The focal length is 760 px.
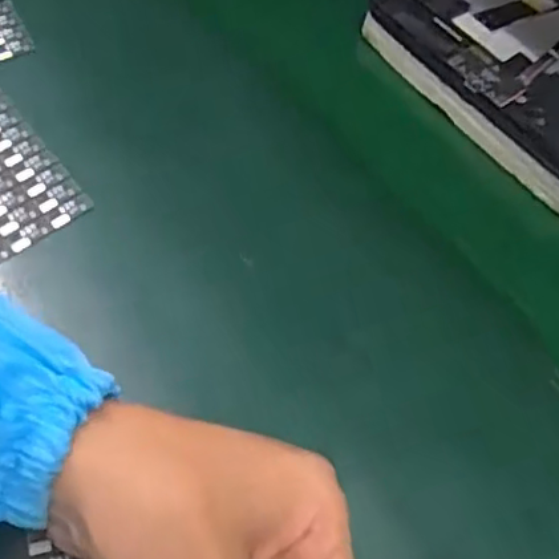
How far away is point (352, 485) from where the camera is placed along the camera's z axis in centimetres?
33.3

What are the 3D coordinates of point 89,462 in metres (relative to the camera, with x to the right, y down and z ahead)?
(-0.053, 0.050, 0.214)

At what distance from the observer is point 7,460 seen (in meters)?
0.208

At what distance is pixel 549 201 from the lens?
0.373 metres

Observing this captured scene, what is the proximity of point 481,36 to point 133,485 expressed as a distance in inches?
11.56

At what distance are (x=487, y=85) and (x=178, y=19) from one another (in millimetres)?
173

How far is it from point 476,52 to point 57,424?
11.13 inches

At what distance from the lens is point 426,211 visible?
1.318 feet

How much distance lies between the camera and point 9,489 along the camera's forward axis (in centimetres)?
21.6

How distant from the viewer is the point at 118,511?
21.2cm

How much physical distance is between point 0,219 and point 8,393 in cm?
13.7

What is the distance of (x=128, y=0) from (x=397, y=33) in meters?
0.156

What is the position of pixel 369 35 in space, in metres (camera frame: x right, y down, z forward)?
(0.050, -0.136, 0.410)

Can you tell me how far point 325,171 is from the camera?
40.4 cm

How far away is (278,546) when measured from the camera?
23.6 centimetres

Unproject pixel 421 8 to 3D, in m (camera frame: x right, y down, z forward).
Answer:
(0.075, -0.143, 0.389)

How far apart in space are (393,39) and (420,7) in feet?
0.069

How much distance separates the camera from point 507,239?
0.395 m
